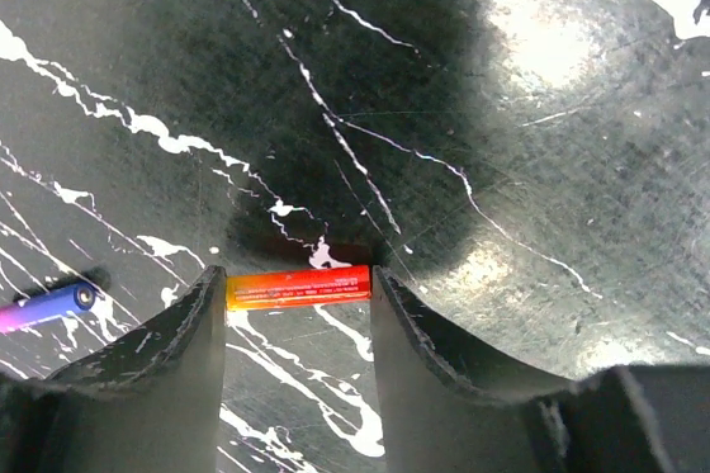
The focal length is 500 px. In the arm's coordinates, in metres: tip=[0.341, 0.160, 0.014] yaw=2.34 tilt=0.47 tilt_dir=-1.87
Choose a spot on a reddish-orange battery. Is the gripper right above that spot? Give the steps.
Reddish-orange battery: pixel (299, 287)
Going straight down, the gripper lands at: (303, 284)
Gap right in the picture ≈ 0.000 m
Gap up in the picture ≈ 0.000 m
Picture right, in the arm's axes = (cos(yaw), sin(yaw)) = (cos(2.34), sin(2.34)) = (-0.696, 0.718)
Picture up, in the arm's axes = (-sin(yaw), cos(yaw)) = (-0.718, -0.696)
Move = gap right · picture right + gap up · picture up = 0.000 · (-0.696, 0.718) + 0.000 · (-0.718, -0.696) = (0.000, 0.000) m
Goal = tip + move = (0.341, 0.160) + (0.000, 0.000) = (0.341, 0.160) m
Distance to move = √(0.000² + 0.000²) = 0.000 m
Lined up (within 0.02 m)? 0.000 < 0.02, so yes
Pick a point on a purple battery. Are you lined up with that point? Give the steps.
Purple battery: pixel (45, 307)
Going straight down, the gripper lands at: (303, 284)
Gap right in the picture ≈ -0.093 m
Gap up in the picture ≈ -0.021 m
Picture right, in the arm's axes = (cos(yaw), sin(yaw)) = (cos(2.34), sin(2.34)) = (-0.696, 0.718)
Picture up, in the arm's axes = (-sin(yaw), cos(yaw)) = (-0.718, -0.696)
Move = gap right · picture right + gap up · picture up = -0.093 · (-0.696, 0.718) + (-0.021) · (-0.718, -0.696) = (0.080, -0.052) m
Goal = tip + move = (0.341, 0.160) + (0.080, -0.052) = (0.421, 0.108) m
Distance to move = √(0.080² + (-0.052)²) = 0.095 m
Lined up (within 0.02 m)? 0.095 ≥ 0.02, so no
